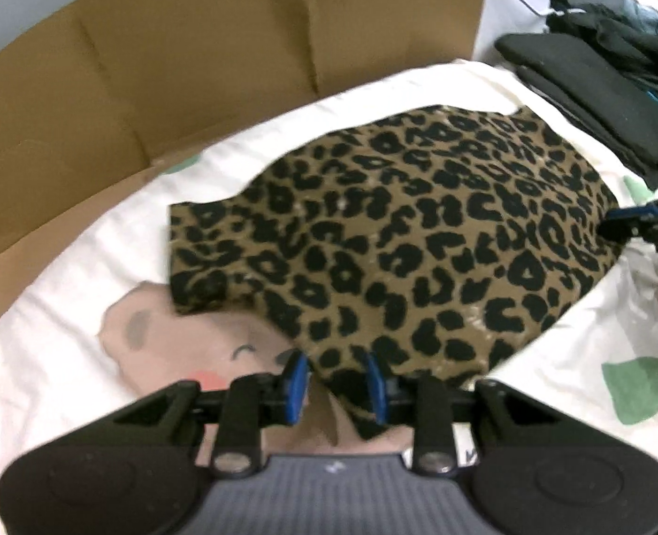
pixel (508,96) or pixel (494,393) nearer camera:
pixel (494,393)
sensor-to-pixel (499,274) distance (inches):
7.3
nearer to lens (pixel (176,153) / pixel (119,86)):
pixel (119,86)
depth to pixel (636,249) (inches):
8.2
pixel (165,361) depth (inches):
7.8
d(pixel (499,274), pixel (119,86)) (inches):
14.8
